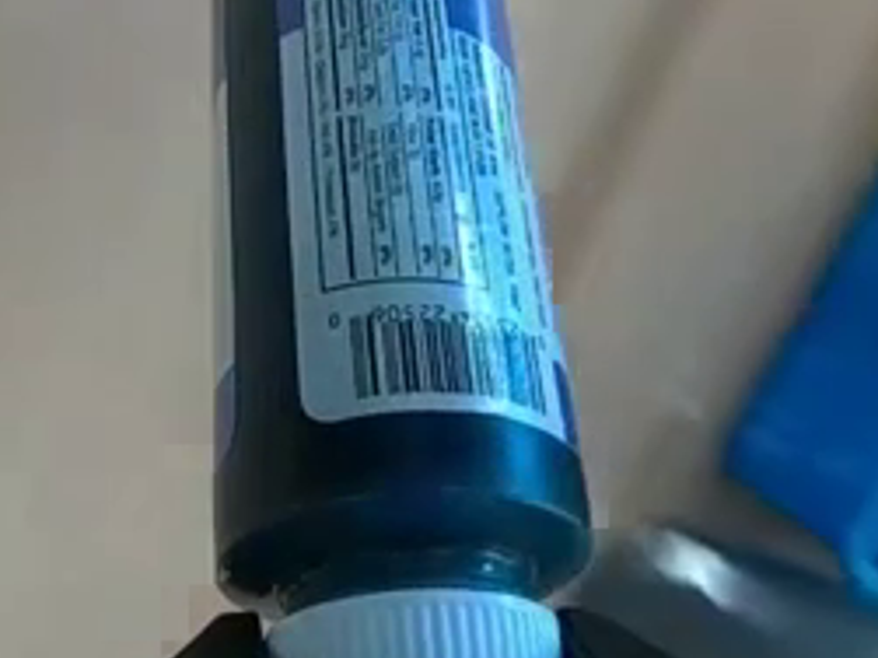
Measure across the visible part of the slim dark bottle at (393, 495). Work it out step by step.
Real span ≈ 3.3 cm
Endpoints: (215, 495), (585, 495)
Apparent span = 585 - 215 = 370 px
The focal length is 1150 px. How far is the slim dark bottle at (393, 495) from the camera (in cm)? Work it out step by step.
Depth = focal length * real span / apparent span = 1150 * 3.3 / 370 = 10.3 cm
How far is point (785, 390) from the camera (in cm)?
26.8
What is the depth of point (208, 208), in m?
0.209
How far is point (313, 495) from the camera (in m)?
0.094
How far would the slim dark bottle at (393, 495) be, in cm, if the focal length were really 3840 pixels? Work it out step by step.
Depth = focal length * real span / apparent span = 3840 * 3.3 / 370 = 34.2 cm
